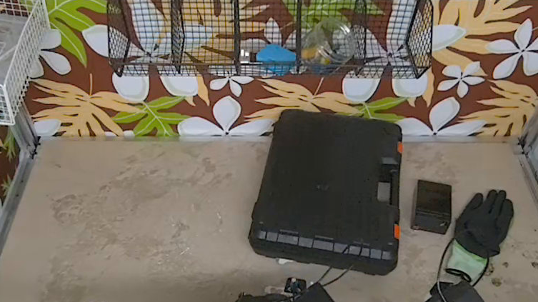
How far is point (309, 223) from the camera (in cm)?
98.2
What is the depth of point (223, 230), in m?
1.068
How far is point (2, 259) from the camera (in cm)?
104.0
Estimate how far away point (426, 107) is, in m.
1.199
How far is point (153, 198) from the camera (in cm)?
112.7
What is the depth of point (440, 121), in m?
1.232
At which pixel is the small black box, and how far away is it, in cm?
(431, 213), 104.9 cm
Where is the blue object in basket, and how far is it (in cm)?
(276, 59), 95.5 cm
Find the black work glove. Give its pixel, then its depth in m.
(480, 228), 1.055 m
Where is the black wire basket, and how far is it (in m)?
(239, 19), 0.988 m
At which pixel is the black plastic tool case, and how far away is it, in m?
(329, 178), 1.085 m
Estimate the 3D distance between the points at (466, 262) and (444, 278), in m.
0.052
